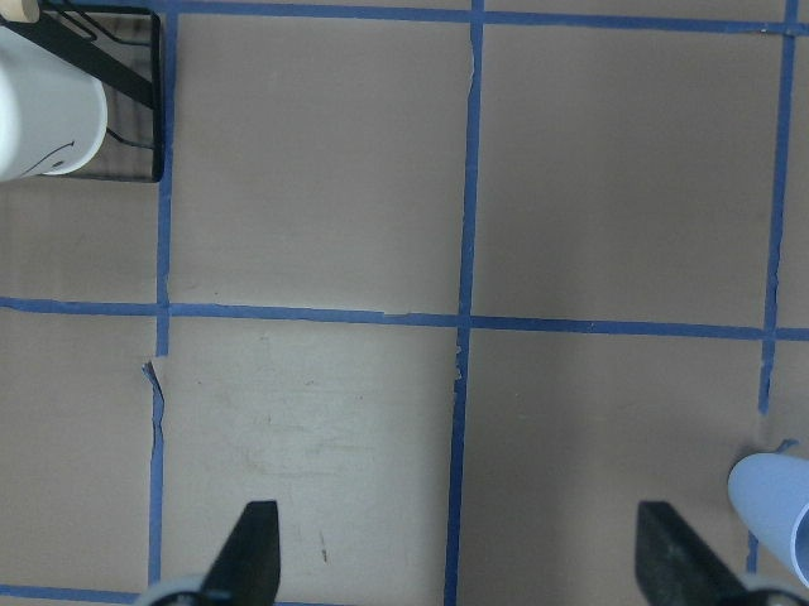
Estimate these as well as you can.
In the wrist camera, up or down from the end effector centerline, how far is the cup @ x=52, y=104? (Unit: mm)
153 millimeters up
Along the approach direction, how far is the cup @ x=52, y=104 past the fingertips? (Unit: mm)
196 millimeters
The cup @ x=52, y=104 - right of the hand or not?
nope
